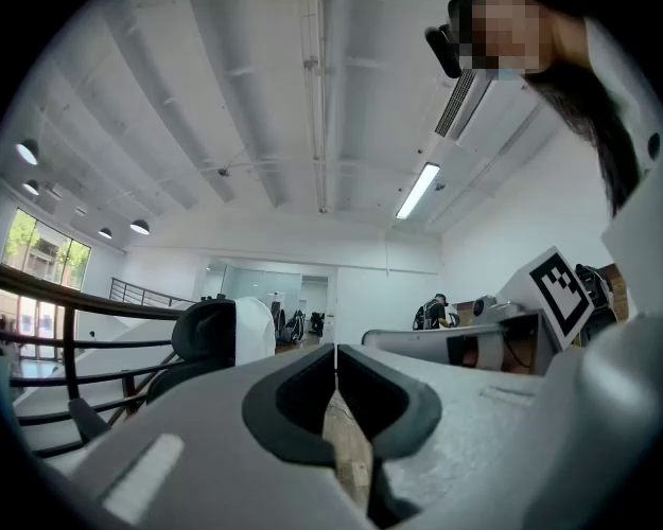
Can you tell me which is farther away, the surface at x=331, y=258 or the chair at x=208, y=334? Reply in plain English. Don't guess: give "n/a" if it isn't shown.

The surface at x=331, y=258.

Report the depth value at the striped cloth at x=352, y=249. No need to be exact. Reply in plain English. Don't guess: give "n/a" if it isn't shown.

n/a

